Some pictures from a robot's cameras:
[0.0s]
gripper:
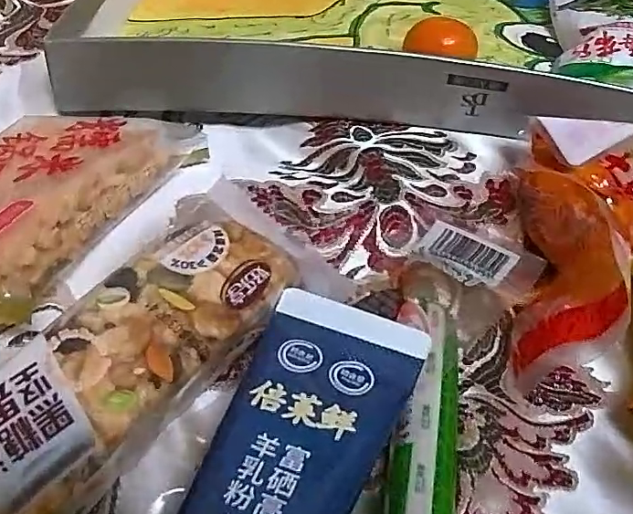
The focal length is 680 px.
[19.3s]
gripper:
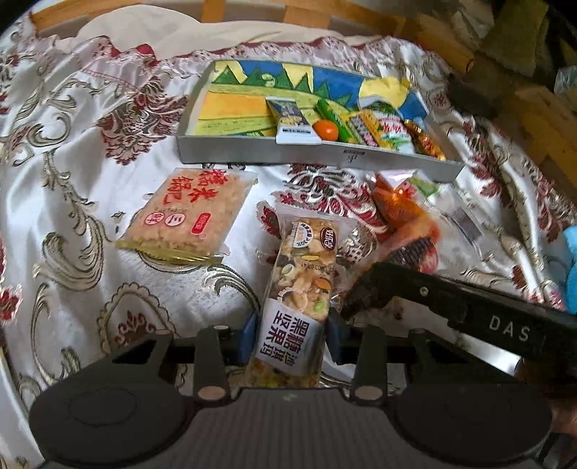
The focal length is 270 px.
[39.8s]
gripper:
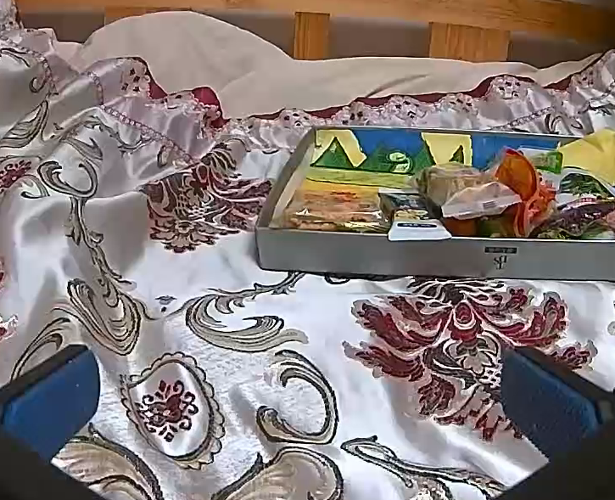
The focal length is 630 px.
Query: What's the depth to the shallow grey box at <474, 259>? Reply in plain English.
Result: It's 45.1 cm away.
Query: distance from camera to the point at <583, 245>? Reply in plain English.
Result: Approximately 43.0 cm.
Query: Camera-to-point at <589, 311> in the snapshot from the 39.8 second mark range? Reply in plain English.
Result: Depth: 41.6 cm.
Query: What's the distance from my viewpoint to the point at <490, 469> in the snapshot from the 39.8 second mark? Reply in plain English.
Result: The point at <490, 469> in the snapshot from the 39.8 second mark sits about 29.7 cm away.
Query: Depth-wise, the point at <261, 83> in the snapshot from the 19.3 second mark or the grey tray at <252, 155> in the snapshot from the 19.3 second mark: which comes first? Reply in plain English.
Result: I'd say the grey tray at <252, 155> in the snapshot from the 19.3 second mark.
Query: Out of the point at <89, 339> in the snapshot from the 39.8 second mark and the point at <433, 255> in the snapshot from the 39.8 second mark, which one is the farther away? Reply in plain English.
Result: That would be the point at <433, 255> in the snapshot from the 39.8 second mark.
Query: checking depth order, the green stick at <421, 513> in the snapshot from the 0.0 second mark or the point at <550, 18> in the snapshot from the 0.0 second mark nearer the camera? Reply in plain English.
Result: I'd say the green stick at <421, 513> in the snapshot from the 0.0 second mark.
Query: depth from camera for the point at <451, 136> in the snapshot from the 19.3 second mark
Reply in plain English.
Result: Somewhere near 39.0 cm.
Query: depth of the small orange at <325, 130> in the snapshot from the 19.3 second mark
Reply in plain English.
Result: 28.7 cm from the camera.
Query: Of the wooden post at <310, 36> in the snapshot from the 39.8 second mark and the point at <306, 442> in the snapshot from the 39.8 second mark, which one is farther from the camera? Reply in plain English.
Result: I think the wooden post at <310, 36> in the snapshot from the 39.8 second mark.
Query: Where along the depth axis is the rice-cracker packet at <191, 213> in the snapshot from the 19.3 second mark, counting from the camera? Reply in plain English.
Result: The rice-cracker packet at <191, 213> in the snapshot from the 19.3 second mark sits about 18.3 cm away.
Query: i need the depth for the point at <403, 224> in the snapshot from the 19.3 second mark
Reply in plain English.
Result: It's 25.0 cm away.
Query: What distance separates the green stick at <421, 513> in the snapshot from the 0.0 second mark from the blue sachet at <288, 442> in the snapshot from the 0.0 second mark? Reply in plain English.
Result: About 3.7 cm, straight-line.
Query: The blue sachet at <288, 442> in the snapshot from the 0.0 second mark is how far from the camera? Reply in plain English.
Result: That's 16.2 cm.
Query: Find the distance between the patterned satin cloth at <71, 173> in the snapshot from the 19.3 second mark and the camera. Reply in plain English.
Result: Somewhere near 18.3 cm.
